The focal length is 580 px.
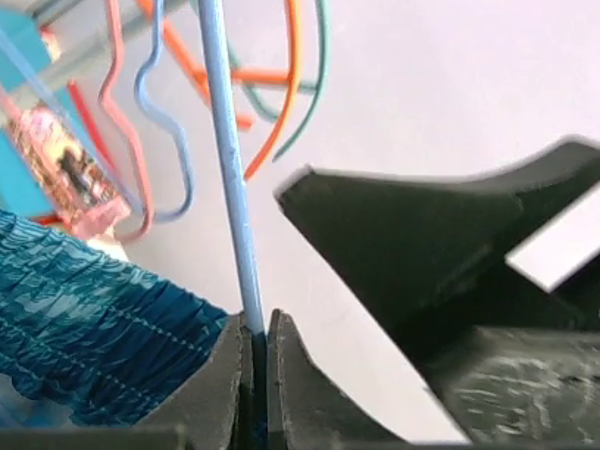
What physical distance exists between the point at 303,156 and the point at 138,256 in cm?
31.8

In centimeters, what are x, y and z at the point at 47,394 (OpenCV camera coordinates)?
(-7.0, 4.7, 15.4)

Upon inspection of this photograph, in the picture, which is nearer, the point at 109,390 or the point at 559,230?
the point at 109,390

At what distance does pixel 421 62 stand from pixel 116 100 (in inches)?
18.18

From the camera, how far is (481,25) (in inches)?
29.38

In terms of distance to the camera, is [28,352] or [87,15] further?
[87,15]

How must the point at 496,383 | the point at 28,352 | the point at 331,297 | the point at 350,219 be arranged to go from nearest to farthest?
the point at 496,383, the point at 28,352, the point at 350,219, the point at 331,297

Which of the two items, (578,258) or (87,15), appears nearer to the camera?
(578,258)

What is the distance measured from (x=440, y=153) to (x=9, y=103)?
0.52m

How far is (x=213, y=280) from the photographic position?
902mm

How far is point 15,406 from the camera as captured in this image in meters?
0.15

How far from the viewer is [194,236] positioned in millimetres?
898

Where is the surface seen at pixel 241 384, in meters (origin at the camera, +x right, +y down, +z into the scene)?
(-0.010, 0.027, 0.096)

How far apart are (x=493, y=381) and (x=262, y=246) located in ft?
2.58

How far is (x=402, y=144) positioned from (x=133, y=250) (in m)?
0.45

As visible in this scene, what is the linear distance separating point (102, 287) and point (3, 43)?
76.2cm

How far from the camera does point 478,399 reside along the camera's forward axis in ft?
0.30

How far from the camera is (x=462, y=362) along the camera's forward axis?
0.304 ft

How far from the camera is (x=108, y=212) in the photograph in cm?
80.7

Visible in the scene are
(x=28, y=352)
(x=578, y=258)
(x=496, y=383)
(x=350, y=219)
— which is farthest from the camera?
(x=578, y=258)

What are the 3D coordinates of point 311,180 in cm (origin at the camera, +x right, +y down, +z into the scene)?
(0.3, -1.3, 16.8)

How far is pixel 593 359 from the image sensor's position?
9.9 centimetres

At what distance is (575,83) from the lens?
0.73 meters
